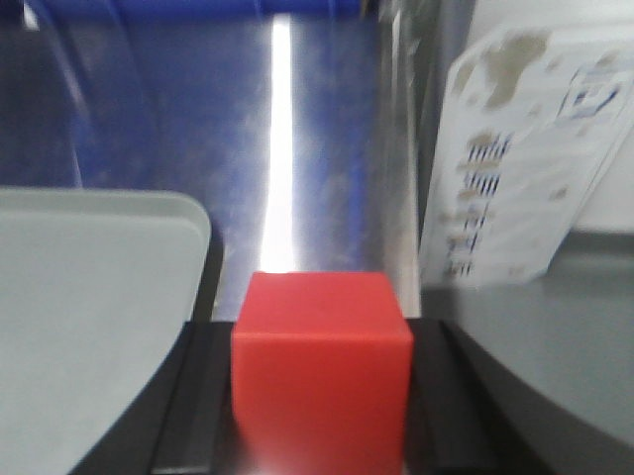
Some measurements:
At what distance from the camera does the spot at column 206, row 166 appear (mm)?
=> Maybe 336 mm.
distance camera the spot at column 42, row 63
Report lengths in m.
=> Somewhere near 0.405 m.
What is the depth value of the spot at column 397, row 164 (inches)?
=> The camera is 12.8 in from the spot at column 397, row 164.
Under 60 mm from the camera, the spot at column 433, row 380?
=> nope
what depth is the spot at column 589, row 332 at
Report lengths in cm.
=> Estimated at 102.6 cm.
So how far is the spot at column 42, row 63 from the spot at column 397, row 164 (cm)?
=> Around 30.3 cm, point to point.
